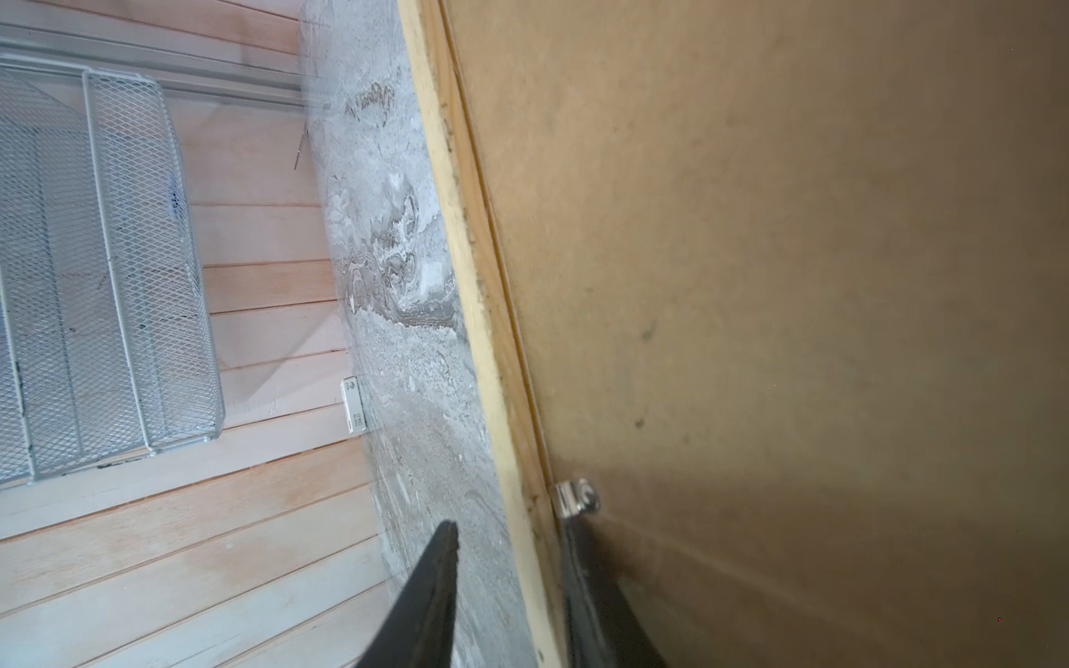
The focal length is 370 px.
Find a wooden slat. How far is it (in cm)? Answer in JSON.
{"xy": [120, 602], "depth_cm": 40.6}
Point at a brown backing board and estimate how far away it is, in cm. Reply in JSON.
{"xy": [763, 198], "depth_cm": 5.3}
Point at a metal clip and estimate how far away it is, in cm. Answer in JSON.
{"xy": [573, 495], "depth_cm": 9.7}
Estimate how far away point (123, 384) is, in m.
0.398
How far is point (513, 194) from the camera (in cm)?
10.2
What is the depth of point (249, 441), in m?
0.474
